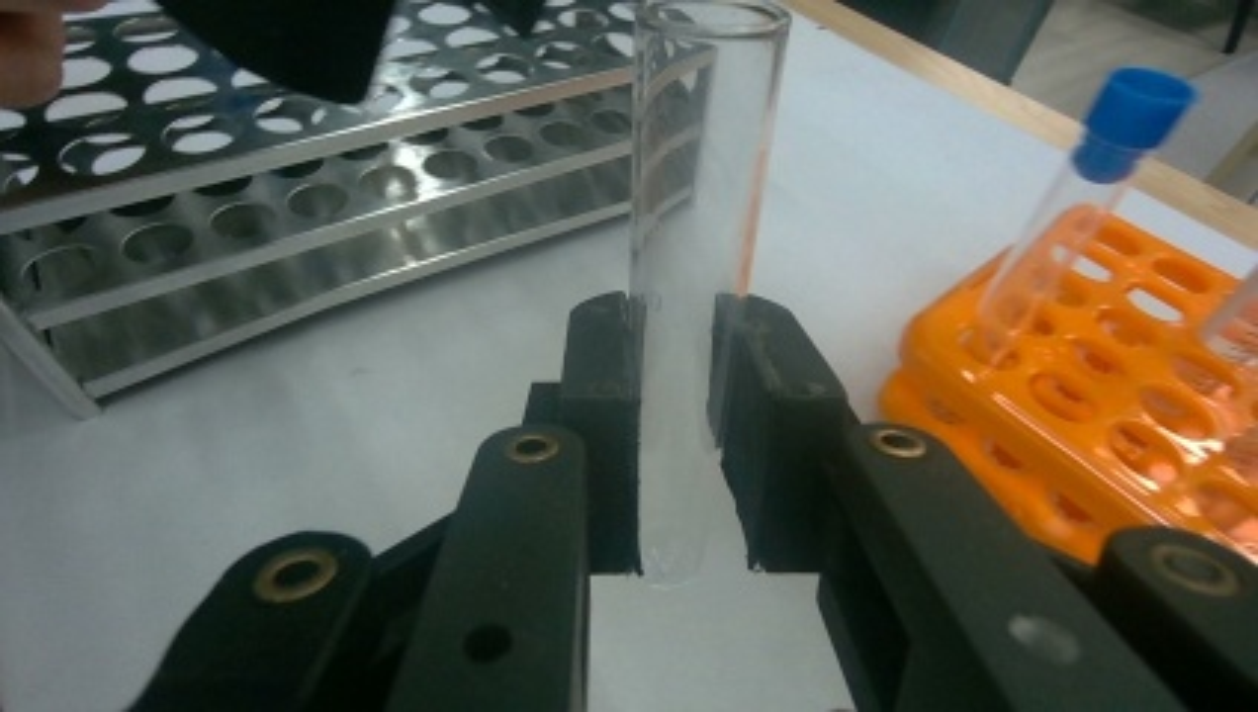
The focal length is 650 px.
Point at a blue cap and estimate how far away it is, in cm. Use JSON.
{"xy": [1146, 96], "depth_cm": 13.3}
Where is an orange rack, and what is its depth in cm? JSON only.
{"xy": [1090, 428], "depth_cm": 17.0}
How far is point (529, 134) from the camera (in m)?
0.243
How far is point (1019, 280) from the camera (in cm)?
16.8
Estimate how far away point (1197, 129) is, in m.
1.962
